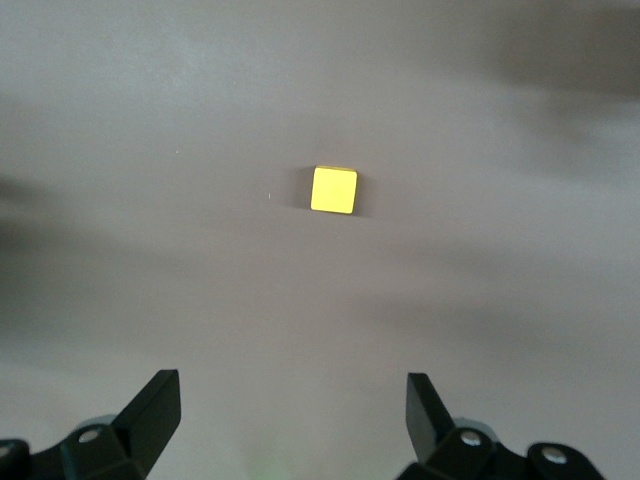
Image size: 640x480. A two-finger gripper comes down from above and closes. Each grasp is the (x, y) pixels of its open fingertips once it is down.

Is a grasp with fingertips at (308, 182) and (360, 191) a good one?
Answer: Yes

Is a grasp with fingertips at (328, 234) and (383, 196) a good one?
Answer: No

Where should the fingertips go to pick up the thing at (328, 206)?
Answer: [[306, 184], [362, 191]]

